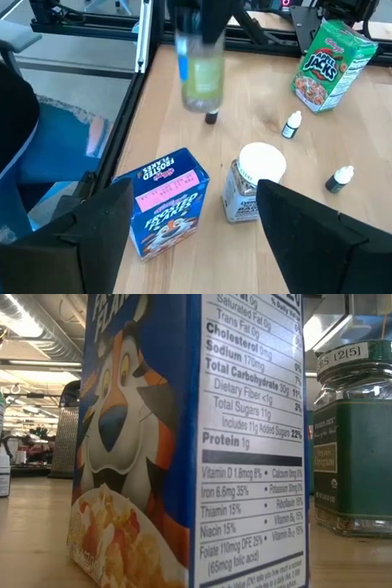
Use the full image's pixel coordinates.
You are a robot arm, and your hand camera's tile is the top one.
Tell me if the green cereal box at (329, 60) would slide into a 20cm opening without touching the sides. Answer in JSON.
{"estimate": true}

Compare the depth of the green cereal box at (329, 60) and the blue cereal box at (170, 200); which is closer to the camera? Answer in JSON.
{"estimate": "blue cereal box"}

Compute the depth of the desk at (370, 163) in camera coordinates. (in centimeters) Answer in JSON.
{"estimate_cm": 38.5}

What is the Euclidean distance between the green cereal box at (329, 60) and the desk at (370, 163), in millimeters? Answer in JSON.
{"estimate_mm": 163}

